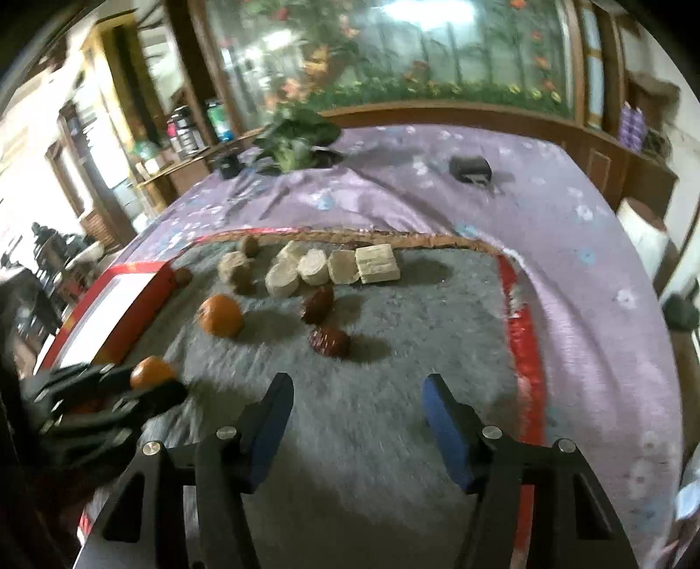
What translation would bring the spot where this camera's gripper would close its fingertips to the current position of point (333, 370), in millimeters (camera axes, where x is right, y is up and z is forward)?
(-13, 0, 35)

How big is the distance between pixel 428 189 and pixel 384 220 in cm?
9.5

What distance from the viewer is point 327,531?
102mm

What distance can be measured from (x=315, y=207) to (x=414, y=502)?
1.013ft

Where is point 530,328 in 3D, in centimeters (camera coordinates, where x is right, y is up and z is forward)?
(11.4, -1.1, 14.6)

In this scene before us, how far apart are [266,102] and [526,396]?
64.42 inches

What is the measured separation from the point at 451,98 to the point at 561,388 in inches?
50.41

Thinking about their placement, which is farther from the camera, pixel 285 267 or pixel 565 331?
pixel 285 267

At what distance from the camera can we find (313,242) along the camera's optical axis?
0.815 feet

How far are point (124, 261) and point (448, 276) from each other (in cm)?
57.9

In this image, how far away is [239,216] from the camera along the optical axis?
0.35m

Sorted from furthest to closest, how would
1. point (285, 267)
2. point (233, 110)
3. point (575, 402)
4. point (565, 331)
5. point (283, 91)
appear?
point (233, 110) > point (283, 91) > point (285, 267) > point (565, 331) > point (575, 402)

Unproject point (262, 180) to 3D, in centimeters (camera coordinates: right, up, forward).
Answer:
(-17.0, 24.6, 44.3)

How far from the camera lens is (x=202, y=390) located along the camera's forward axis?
17.0cm

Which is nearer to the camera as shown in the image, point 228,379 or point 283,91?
point 228,379

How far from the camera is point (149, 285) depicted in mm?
226

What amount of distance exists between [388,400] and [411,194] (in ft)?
0.80

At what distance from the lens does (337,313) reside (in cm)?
19.3

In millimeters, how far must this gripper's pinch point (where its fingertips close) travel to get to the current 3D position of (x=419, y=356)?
49

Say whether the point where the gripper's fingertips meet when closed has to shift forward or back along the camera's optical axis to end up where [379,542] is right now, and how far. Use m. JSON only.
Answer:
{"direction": "back", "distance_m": 0.035}

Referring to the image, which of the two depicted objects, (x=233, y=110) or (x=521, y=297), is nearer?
(x=521, y=297)

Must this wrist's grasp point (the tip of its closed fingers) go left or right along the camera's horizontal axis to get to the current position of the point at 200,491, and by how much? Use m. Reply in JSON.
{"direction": "left", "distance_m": 0.040}

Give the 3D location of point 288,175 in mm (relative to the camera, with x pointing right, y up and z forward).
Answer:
(-106, 222, 393)

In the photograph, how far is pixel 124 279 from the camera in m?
0.33

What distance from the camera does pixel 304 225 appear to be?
271mm

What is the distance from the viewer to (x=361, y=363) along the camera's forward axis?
0.535ft

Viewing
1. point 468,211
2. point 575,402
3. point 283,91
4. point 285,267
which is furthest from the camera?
point 283,91
